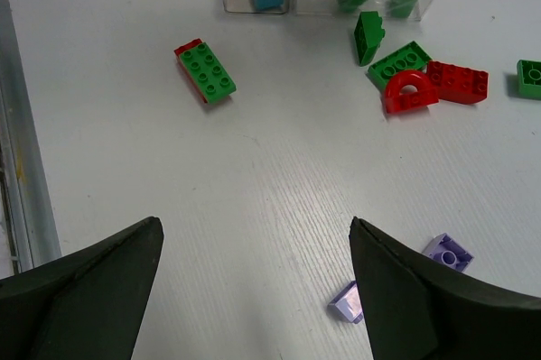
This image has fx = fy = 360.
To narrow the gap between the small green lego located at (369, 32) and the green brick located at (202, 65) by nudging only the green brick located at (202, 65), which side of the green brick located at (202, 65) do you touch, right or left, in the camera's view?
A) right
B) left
B
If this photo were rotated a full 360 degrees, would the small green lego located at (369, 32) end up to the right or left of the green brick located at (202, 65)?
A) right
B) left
A
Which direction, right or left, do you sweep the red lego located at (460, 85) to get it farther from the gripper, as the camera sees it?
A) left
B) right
B
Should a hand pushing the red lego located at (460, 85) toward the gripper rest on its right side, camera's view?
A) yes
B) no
A
